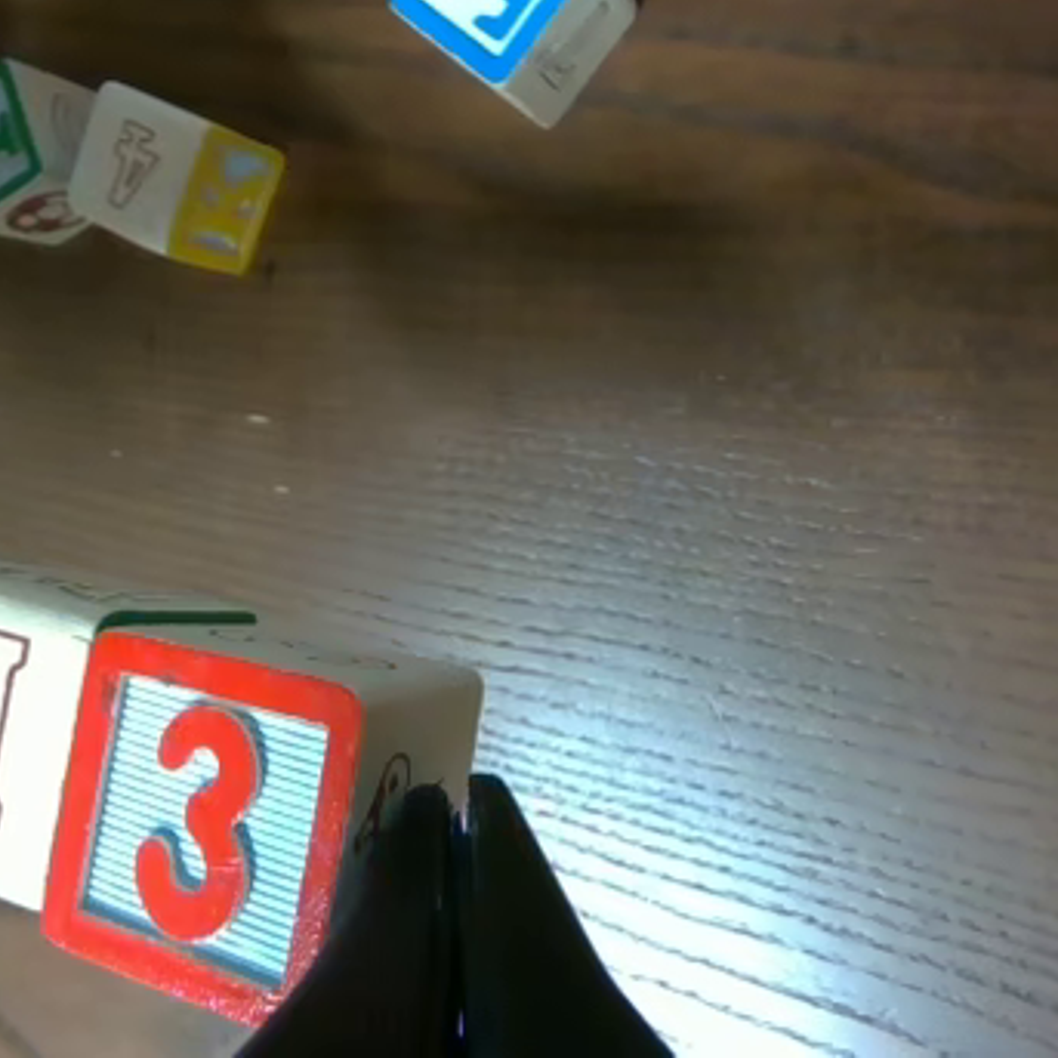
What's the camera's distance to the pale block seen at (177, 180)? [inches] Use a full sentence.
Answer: Looking through the camera, the pale block seen at (177, 180) is about 8.1 in away.
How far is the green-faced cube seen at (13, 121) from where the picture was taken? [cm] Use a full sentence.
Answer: From the lens, the green-faced cube seen at (13, 121) is about 22.5 cm away.
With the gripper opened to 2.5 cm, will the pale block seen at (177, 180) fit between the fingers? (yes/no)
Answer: No.
